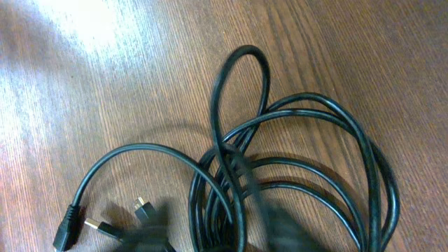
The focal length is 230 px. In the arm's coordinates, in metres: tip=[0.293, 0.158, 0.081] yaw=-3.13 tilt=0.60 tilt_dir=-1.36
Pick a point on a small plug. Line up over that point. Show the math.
Small plug: pixel (114, 232)
Spot straight below the gripper: (233, 192)
Error right in the image ≈ -0.106 m
Error up in the image ≈ -0.041 m
Image right, in the arm's axes = (cos(yaw), sin(yaw)) = (cos(-3.13), sin(-3.13)) = (-1.000, -0.012)
Image up, in the arm's axes = (-sin(yaw), cos(yaw)) = (0.012, -1.000)
Move = error right * image right + error up * image up = -0.106 * (-1.000, -0.012) + (-0.041) * (0.012, -1.000) = (0.106, 0.042) m
Goal = tip + move = (0.293, 0.158) + (0.106, 0.042) = (0.399, 0.200) m
Distance to move = sqrt(0.106^2 + 0.042^2) = 0.114 m
Lined up to begin with (within 0.02 m)? 0.114 >= 0.02, so no
